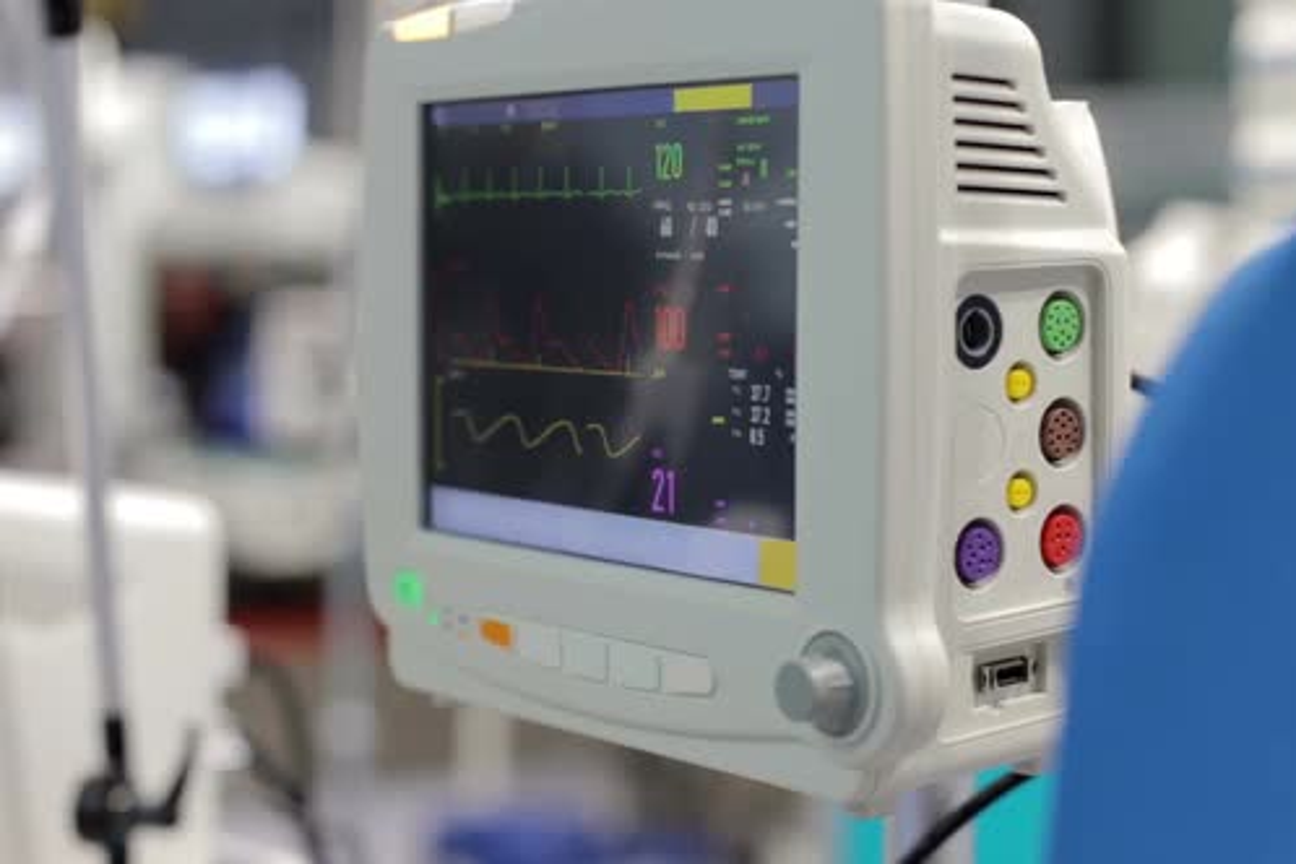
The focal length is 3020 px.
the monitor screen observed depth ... 83 cm
